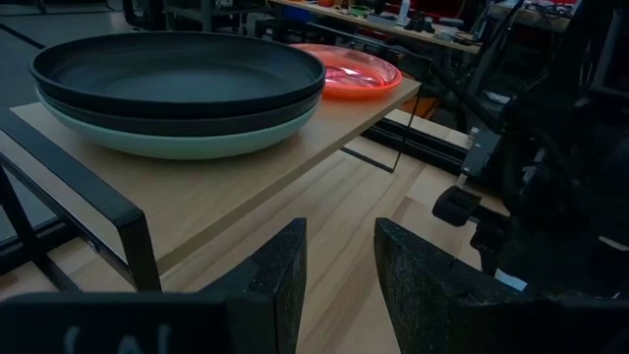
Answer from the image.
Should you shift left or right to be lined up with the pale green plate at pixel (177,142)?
left
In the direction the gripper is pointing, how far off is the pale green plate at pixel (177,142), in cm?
7
